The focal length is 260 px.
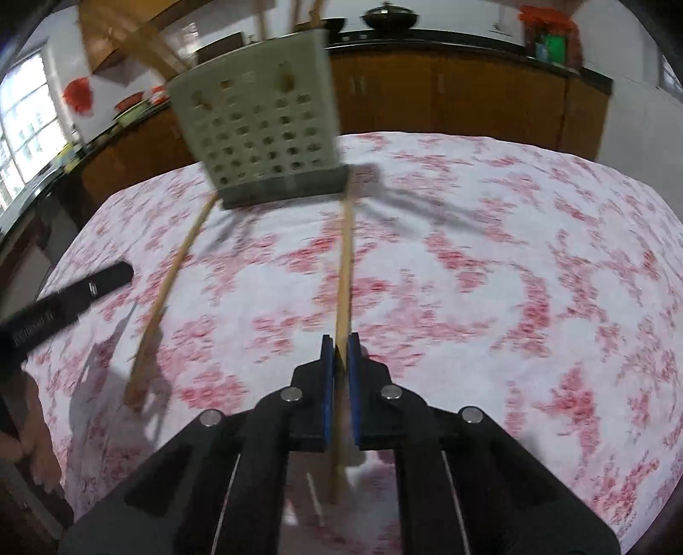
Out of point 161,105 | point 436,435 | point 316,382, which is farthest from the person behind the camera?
point 161,105

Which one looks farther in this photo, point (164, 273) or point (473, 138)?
point (473, 138)

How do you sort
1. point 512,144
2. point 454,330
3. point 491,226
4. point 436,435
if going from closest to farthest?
point 436,435, point 454,330, point 491,226, point 512,144

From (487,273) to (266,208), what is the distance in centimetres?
18.5

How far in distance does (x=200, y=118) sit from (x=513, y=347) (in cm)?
26.6

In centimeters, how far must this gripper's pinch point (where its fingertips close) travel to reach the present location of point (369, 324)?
2.0

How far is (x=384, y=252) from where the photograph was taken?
0.169m

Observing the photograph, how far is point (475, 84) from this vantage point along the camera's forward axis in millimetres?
879

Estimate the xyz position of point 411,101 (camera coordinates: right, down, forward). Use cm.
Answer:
(34.9, -86.3, 103.2)

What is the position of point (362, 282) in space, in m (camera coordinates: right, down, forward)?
(0.013, 0.002, 0.155)

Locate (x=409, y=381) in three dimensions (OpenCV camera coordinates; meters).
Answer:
(0.033, 0.048, 0.114)

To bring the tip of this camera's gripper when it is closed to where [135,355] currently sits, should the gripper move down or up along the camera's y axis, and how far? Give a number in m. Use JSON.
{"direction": "down", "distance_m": 0.019}

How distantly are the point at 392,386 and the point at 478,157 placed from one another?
0.899 ft

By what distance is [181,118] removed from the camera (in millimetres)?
157

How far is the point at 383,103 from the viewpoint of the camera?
3.499 feet

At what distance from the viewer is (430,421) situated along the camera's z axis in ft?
0.214

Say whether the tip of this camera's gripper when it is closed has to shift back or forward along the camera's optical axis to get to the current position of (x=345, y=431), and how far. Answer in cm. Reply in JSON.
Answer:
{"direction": "back", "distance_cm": 2.8}

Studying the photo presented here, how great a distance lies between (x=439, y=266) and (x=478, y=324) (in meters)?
0.045

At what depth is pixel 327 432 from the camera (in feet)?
0.220

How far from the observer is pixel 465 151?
0.254 meters

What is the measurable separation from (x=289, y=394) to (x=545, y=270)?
17.3cm

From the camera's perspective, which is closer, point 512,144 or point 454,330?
point 454,330

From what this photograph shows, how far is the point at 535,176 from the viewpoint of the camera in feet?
0.704

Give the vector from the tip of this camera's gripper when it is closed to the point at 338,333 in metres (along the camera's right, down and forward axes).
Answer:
(-0.002, -0.008, 0.004)

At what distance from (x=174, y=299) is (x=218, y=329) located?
0.057 meters

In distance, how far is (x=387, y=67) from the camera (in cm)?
91.1

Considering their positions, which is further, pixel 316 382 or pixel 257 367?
pixel 257 367
